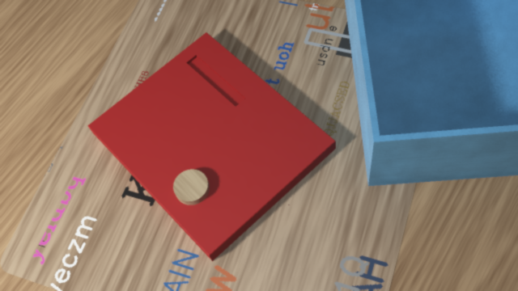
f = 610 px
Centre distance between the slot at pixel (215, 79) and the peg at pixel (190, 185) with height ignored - 10.3 cm
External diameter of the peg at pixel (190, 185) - 2.7 cm
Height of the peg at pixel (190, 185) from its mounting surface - 0.7 cm
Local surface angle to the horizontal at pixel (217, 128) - 0°
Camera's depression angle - 62°
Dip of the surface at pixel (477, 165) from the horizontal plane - 90°
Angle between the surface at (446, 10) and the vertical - 90°
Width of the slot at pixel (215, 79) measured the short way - 1.2 cm
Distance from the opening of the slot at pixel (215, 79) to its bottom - 0.3 cm
